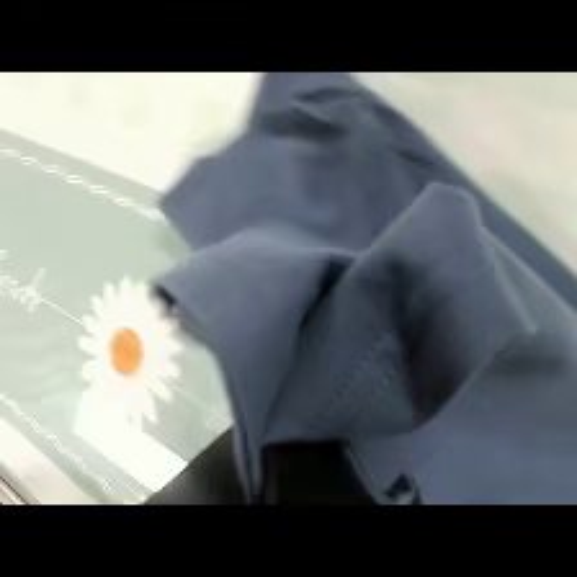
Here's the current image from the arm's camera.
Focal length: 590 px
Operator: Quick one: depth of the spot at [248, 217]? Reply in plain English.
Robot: The estimated depth of the spot at [248, 217] from the camera is 39.8 centimetres.
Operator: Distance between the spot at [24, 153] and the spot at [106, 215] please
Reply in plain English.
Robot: The spot at [106, 215] lies at a distance from the spot at [24, 153] of about 13.8 centimetres.
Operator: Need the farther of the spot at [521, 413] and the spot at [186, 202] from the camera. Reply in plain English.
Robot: Checking the spot at [521, 413] against the spot at [186, 202], the farther from the camera turns out to be the spot at [186, 202].
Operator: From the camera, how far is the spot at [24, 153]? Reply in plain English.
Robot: The spot at [24, 153] sits 57.3 centimetres from the camera.
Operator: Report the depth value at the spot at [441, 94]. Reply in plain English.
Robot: Seen from the camera, the spot at [441, 94] lies at a depth of 33.7 centimetres.
